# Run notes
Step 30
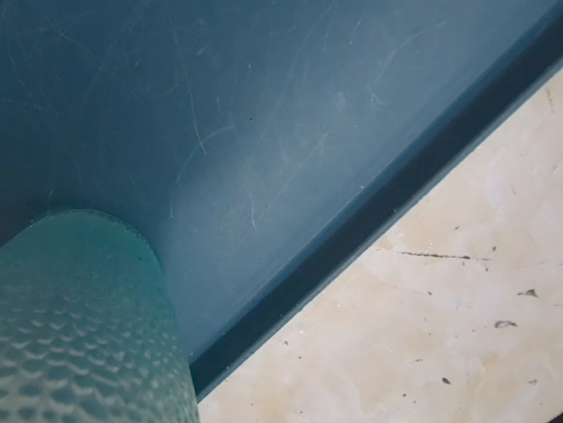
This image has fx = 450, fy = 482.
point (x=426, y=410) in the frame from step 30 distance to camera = 19.9 cm
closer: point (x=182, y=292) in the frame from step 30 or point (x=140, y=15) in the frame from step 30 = point (x=140, y=15) in the frame from step 30
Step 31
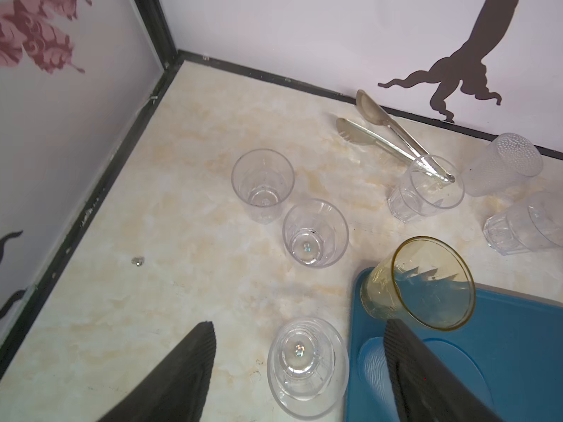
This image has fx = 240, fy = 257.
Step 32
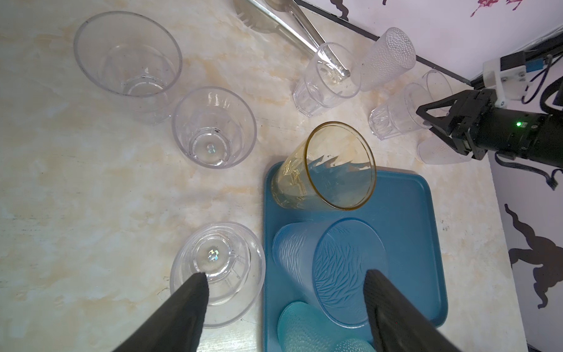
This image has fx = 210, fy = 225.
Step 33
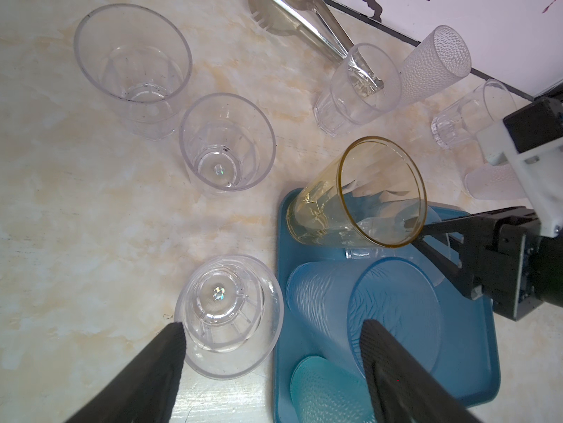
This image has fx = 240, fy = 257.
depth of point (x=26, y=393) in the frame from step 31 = 29.9 cm
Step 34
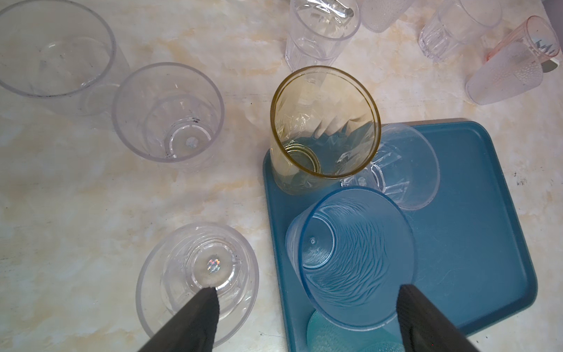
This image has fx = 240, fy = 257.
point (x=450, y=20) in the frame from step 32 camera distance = 49.1 cm
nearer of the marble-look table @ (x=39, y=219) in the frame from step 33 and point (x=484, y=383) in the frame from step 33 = the marble-look table @ (x=39, y=219) in the frame from step 33
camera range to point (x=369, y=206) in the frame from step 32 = 38.3 cm
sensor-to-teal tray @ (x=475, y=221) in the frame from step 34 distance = 32.6 cm
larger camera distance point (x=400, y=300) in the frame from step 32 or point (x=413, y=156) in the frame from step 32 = point (x=413, y=156) in the frame from step 32
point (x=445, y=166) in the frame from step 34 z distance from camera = 33.5 cm
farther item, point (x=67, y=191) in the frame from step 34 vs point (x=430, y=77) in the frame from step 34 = point (x=430, y=77) in the frame from step 34
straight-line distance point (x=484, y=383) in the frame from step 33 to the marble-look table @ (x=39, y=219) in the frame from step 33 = 61.4 cm
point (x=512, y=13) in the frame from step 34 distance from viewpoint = 44.4 cm
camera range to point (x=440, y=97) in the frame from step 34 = 36.5 cm
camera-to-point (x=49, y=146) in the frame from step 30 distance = 13.6 cm
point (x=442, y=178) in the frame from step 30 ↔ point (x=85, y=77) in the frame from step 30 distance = 11.7 cm
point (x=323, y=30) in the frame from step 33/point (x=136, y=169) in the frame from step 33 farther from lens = point (x=323, y=30) in the frame from step 33
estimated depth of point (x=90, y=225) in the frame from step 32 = 22.8 cm
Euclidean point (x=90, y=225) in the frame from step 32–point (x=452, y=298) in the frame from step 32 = 62.2 cm
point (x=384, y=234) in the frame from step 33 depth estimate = 20.0 cm
